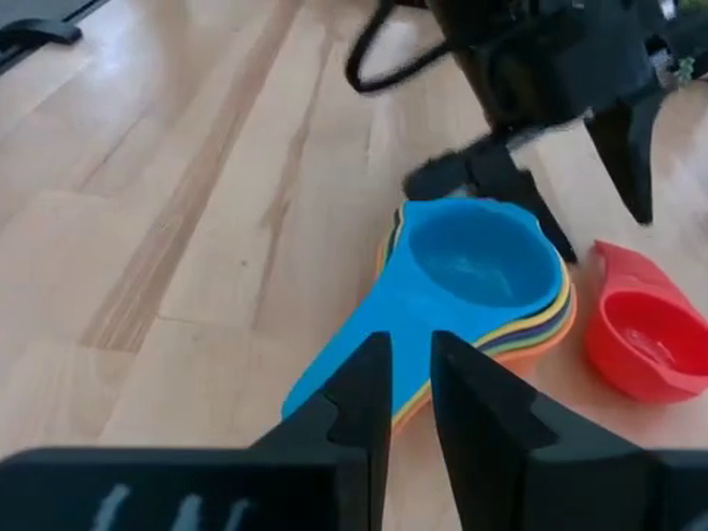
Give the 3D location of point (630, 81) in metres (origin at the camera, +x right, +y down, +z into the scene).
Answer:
(0.117, -0.078, 0.198)

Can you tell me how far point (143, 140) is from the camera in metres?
0.320

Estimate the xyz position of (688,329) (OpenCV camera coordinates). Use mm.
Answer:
(166, 32, 232)

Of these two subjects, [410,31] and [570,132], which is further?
[410,31]

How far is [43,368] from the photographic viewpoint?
0.649ft

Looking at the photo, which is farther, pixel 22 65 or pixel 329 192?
pixel 22 65

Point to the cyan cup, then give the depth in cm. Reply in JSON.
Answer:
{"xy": [469, 266], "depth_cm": 21.4}

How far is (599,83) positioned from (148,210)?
237 mm

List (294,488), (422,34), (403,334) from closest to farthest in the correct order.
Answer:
(294,488) < (403,334) < (422,34)

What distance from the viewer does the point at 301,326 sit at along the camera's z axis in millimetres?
231

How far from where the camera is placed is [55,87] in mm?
350

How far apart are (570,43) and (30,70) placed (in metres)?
0.379

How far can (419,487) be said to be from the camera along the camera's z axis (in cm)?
18.4

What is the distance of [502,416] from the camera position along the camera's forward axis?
6.6 cm

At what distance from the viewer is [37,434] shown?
179 millimetres

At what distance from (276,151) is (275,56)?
0.513 feet

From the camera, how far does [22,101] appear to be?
1.095ft

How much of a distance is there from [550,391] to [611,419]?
2.9cm
